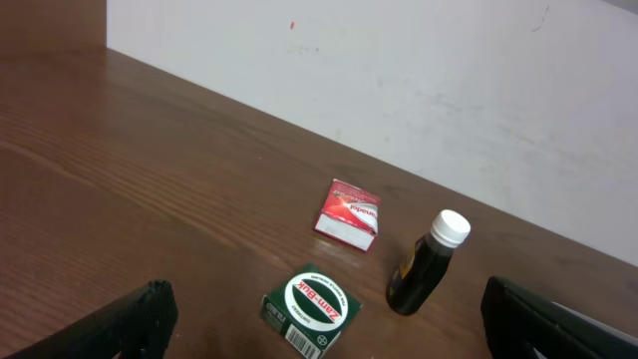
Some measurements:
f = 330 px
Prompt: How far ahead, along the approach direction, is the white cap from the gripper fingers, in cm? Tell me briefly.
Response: Around 16 centimetres to go.

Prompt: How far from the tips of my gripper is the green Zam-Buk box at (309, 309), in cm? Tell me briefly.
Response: It measures 18 centimetres.

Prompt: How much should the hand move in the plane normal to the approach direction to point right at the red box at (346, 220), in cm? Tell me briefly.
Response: Go 3 centimetres to the right and 13 centimetres down.

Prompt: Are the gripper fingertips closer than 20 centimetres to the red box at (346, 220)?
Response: no

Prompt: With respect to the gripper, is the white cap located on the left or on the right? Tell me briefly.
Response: Right, no doubt.

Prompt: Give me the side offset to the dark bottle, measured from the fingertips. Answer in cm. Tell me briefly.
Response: Probably 9 centimetres to the right.

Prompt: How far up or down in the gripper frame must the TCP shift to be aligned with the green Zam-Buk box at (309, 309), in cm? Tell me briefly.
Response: It's 13 centimetres down in the gripper's frame.

